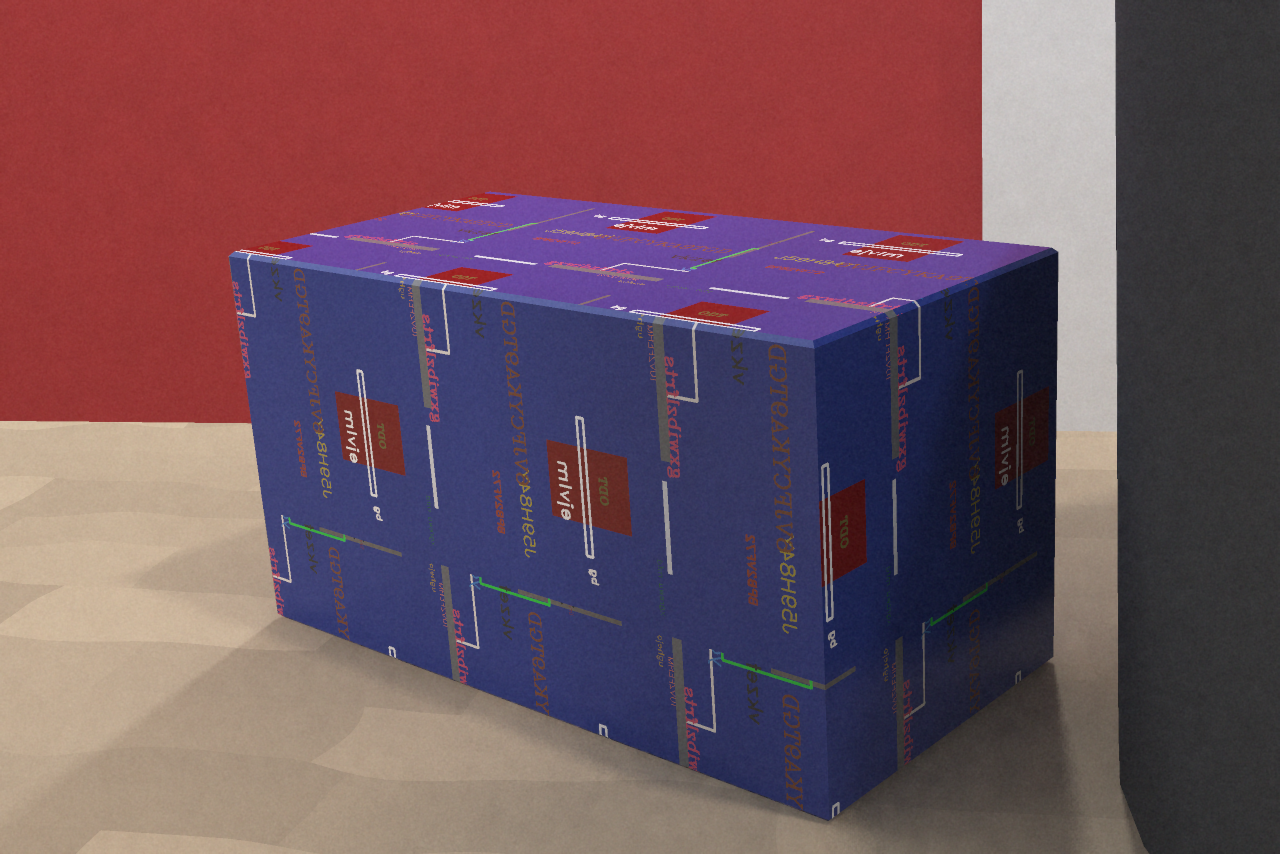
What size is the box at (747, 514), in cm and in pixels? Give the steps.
Actual size ~ 14.4 cm
Opposite edges: (257, 466), (1054, 545)
Size in the image = sqrt((1054 - 257)**2 + (545 - 466)**2) = 801 px
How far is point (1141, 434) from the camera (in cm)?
21.8
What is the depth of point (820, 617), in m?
0.235
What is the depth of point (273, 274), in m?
0.299
